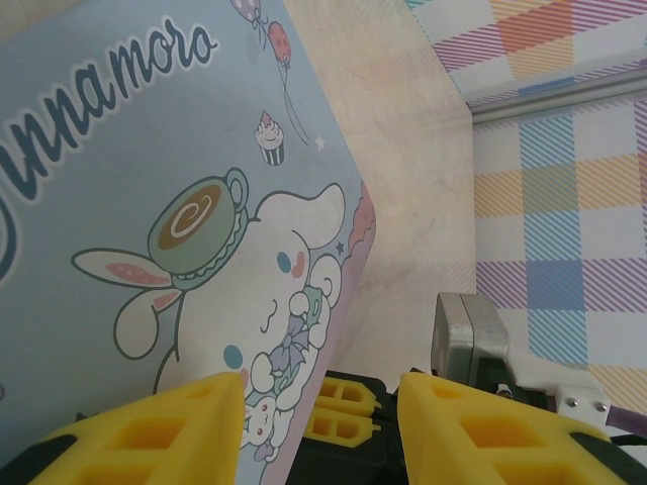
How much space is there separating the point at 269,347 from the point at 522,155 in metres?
0.78

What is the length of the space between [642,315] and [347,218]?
694mm

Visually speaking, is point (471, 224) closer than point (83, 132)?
No

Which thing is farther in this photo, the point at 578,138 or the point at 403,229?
the point at 578,138

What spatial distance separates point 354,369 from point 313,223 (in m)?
0.20

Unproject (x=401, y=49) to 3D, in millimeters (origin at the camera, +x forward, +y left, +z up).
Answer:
(449, -96, 222)

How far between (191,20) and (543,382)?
0.527 ft

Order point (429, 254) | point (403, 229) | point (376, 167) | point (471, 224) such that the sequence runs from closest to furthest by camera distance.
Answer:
point (376, 167) < point (403, 229) < point (429, 254) < point (471, 224)

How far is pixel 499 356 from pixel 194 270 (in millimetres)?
114

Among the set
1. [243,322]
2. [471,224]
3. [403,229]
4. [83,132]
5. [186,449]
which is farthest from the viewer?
[471,224]

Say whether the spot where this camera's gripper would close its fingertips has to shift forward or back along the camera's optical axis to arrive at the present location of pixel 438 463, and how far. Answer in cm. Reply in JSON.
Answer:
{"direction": "back", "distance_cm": 2.7}

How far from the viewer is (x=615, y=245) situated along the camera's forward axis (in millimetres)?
658

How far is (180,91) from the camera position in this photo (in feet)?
0.33

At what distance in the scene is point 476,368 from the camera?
0.490ft

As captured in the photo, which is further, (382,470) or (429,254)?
(429,254)

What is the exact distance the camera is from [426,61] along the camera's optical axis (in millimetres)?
521

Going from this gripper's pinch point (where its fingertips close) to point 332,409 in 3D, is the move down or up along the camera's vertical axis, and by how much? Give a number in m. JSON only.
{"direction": "down", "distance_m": 0.043}

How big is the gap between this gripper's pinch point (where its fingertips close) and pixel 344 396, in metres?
0.12

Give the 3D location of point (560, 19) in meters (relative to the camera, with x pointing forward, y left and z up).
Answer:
(0.535, -0.331, 0.305)

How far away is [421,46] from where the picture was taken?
0.51 metres

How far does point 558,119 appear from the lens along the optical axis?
728 millimetres

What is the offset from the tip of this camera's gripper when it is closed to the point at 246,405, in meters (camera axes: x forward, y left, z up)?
(0.022, 0.022, -0.012)

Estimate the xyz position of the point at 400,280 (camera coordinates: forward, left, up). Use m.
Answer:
(0.408, -0.085, -0.038)

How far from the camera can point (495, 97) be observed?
0.74m

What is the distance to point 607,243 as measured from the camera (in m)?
0.67

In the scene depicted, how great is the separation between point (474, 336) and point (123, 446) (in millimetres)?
125

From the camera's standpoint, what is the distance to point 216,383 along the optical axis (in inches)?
3.20
